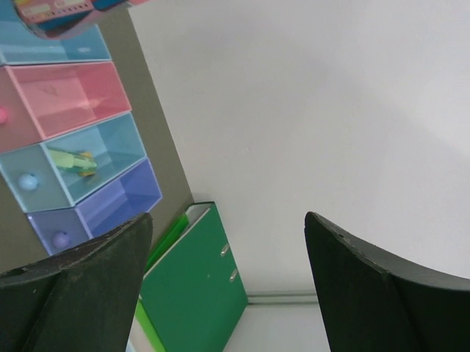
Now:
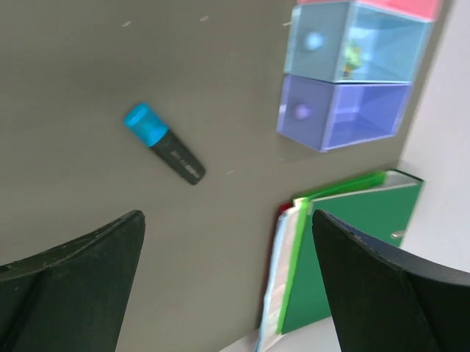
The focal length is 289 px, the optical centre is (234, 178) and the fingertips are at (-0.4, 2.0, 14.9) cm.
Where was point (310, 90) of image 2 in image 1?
[57, 219]
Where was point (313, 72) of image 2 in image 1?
[49, 204]
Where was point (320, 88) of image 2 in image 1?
[64, 214]
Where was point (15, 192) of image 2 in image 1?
out of view
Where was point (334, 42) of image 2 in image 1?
[49, 177]
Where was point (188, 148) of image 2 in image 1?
out of view
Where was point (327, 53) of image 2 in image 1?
[49, 187]
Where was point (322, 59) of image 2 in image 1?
[49, 192]
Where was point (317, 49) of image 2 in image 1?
[38, 186]
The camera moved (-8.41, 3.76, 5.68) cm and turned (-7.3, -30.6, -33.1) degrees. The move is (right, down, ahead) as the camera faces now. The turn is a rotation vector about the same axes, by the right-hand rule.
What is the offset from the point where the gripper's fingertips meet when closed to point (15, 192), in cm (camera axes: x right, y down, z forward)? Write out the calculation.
Match in image 1: out of view, so can't triangulate
Estimated depth: about 23.2 cm
Right of the camera: about -17.9 cm
Down from the camera: about 1.1 cm
From the fingertips = (right, down, depth) - fingertips = (-17.9, 1.1, 23.2) - (-0.4, 2.0, 14.9) = (-17.5, -0.9, 8.3) cm
If I closed now, would that point be between the fingertips? no
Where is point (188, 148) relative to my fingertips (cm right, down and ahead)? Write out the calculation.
Match in image 1: out of view, so can't triangulate
Estimated depth: about 31.0 cm
Right of the camera = (x - centre x) * depth / focal length = (188 - 234) * 31.0 / 289 = -4.9 cm
Down from the camera = (y - centre y) * depth / focal length = (148 - 178) * 31.0 / 289 = -3.2 cm
From the fingertips = (right, down, depth) - fingertips = (-4.9, -3.2, 31.0) - (-0.4, 2.0, 14.9) = (-4.5, -5.2, 16.1) cm
If I closed now, would that point be between the fingertips? no
